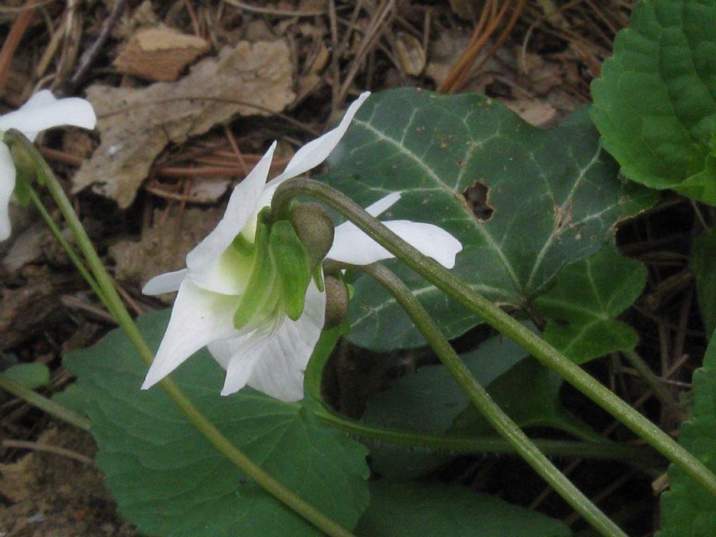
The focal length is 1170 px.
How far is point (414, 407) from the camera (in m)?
0.152
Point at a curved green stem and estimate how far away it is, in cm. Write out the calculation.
Pixel: (449, 439)
Edge pixels: (309, 396), (659, 473)
Size in the image = sqrt((659 - 309)**2 + (473 - 396)**2) = 358 px
Real size ~ 4.3 cm
Depth = focal length * real size / size in the image = 1170 * 4.3 / 358 = 14.1 cm
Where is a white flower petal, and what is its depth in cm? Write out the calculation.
Pixel: (226, 233)
Edge pixels: (203, 288), (275, 142)
Size in the image = sqrt((275 - 203)**2 + (288 - 142)**2) = 163 px
Real size ~ 1.4 cm
Depth = focal length * real size / size in the image = 1170 * 1.4 / 163 = 10.0 cm
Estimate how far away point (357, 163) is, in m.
0.149
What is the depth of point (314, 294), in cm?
11.2
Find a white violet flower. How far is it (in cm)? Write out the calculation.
Pixel: (230, 276)
Edge pixels: (144, 388), (399, 195)
Size in the image = sqrt((399 - 144)**2 + (388 - 195)**2) = 320 px
Real size ~ 3.0 cm
Depth = focal length * real size / size in the image = 1170 * 3.0 / 320 = 11.0 cm
